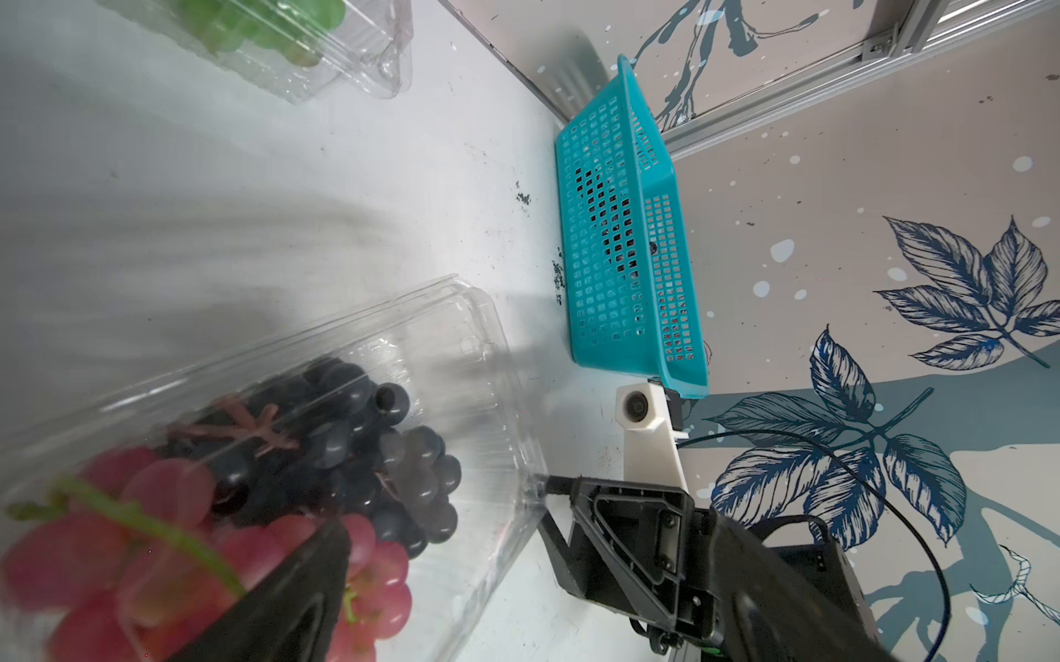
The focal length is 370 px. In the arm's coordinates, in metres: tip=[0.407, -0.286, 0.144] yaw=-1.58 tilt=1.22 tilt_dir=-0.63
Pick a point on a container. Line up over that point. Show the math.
Container: pixel (425, 343)
Going straight down, the gripper lands at: (279, 518)
Offset right in the picture ≈ 0.065 m
Offset up in the picture ≈ 0.093 m
Picture right, in the arm's axes = (cos(yaw), sin(yaw)) = (cos(-1.58), sin(-1.58)) = (-0.009, -1.000)
Picture up, in the arm's axes = (-sin(yaw), cos(yaw)) = (1.000, -0.009)
Move = offset right × picture right + offset up × picture up = 0.065 × (-0.009, -1.000) + 0.093 × (1.000, -0.009) = (0.092, -0.066) m
Goal = tip + move = (0.407, -0.286) + (0.092, -0.066) = (0.499, -0.352) m
Length of the move = √(0.092² + (-0.066)²) = 0.113 m
Lined up to begin with (within 0.02 m)? 0.113 ≥ 0.02, so no
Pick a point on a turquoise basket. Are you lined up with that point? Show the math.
Turquoise basket: pixel (631, 288)
Going straight down, the gripper lands at: (279, 518)
Offset right in the picture ≈ 0.234 m
Offset up in the picture ≈ 0.180 m
Picture right, in the arm's axes = (cos(yaw), sin(yaw)) = (cos(-1.58), sin(-1.58)) = (-0.009, -1.000)
Picture up, in the arm's axes = (-sin(yaw), cos(yaw)) = (1.000, -0.009)
Move = offset right × picture right + offset up × picture up = 0.234 × (-0.009, -1.000) + 0.180 × (1.000, -0.009) = (0.178, -0.236) m
Goal = tip + move = (0.407, -0.286) + (0.178, -0.236) = (0.585, -0.522) m
Length of the move = √(0.178² + (-0.236)²) = 0.296 m
Lined up (within 0.02 m)? 0.296 ≥ 0.02, so no
